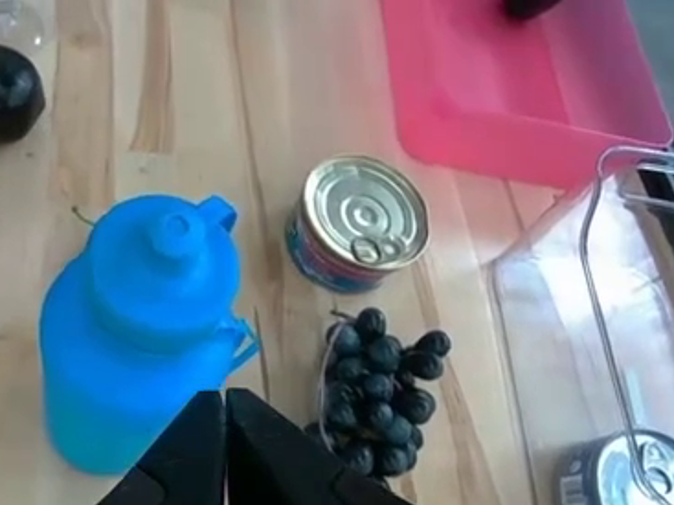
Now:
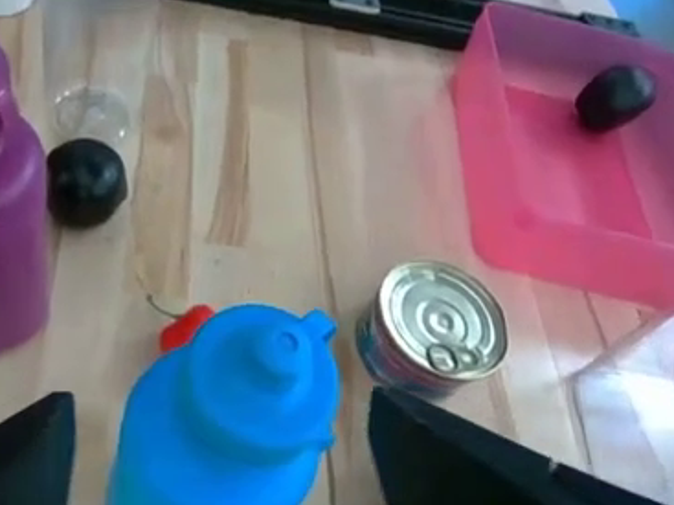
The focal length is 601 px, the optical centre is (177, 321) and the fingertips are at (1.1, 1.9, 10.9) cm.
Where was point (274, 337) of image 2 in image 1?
[165, 221]
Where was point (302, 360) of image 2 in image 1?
[194, 242]
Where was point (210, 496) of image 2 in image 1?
[126, 389]
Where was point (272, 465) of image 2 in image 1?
[179, 352]
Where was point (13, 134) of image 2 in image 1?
out of view
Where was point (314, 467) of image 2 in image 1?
[233, 358]
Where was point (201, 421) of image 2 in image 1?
[105, 312]
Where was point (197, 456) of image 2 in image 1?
[108, 349]
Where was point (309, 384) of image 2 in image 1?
[205, 267]
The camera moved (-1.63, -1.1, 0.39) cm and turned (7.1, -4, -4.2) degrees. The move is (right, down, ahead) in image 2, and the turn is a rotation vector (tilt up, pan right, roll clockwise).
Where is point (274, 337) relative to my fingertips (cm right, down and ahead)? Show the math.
In image 1: (165, 221)
Lens distortion: small
Without the rotation = (165, 221) rotated by (-7.1, 4, 4.2) degrees = (211, 297)
Disparity in x = 211 - 274 = -63 px
Pixels from centre = 211 - 177 = 34 px
Depth = (focal length * move right - pixels from centre * move ahead) / disparity = (601 * (-1.63) - 34 * 0.39) / (-63) = (-979.63 - 13.26) / (-63) = -992.89 / (-63) = 15.8 cm
Right of the camera = (x - centre x) * depth / focal length = (274 - 177) * 15.8 / 601 = 2.6 cm
Down from the camera = (y - centre y) * depth / focal length = (337 - 321) * 15.8 / 601 = 0.4 cm
Offset = (right, down, depth) - fingertips = (2.6, 0.4, 15.8) - (1.1, 1.9, 10.9) = (1.5, -1.5, 4.9) cm
Between the fingers? no
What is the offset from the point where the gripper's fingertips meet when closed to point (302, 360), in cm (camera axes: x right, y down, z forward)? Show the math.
In image 1: (194, 242)
Lens distortion: small
Without the rotation = (194, 242) rotated by (-7.1, 4, 4.2) degrees = (239, 320)
Disparity in x = 239 - 302 = -63 px
Pixels from centre = 239 - 177 = 62 px
Depth = (focal length * move right - pixels from centre * move ahead) / disparity = (601 * (-1.63) - 62 * 0.39) / (-63) = (-979.63 - 24.18) / (-63) = -1003.81 / (-63) = 15.9 cm
Right of the camera = (x - centre x) * depth / focal length = (302 - 177) * 15.9 / 601 = 3.3 cm
Down from the camera = (y - centre y) * depth / focal length = (360 - 321) * 15.9 / 601 = 1.0 cm
Offset = (right, down, depth) - fingertips = (3.3, 1.0, 15.9) - (1.1, 1.9, 10.9) = (2.2, -0.9, 5.0) cm
Between the fingers? no
